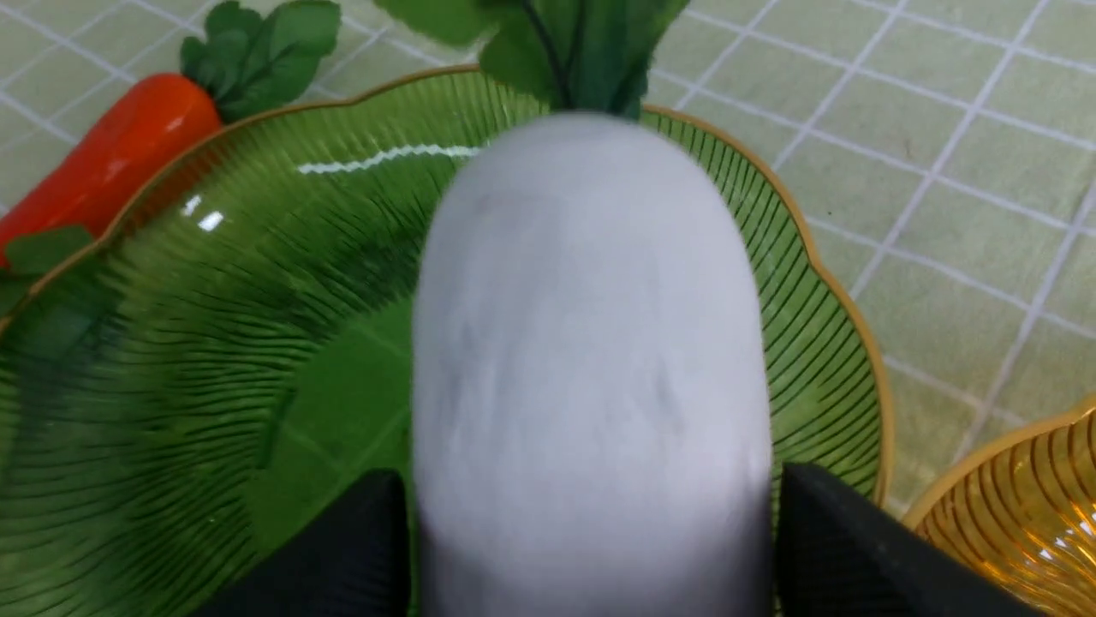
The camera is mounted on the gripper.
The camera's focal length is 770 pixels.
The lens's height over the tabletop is 21.4 cm.
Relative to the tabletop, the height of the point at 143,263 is 2.8 cm.
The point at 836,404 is 3.3 cm above the tabletop.
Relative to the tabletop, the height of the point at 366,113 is 3.9 cm.
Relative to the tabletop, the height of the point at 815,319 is 3.5 cm.
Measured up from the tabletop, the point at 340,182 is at 2.3 cm.
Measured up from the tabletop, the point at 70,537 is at 1.9 cm.
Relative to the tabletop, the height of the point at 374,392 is 0.0 cm.
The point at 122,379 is 1.6 cm above the tabletop.
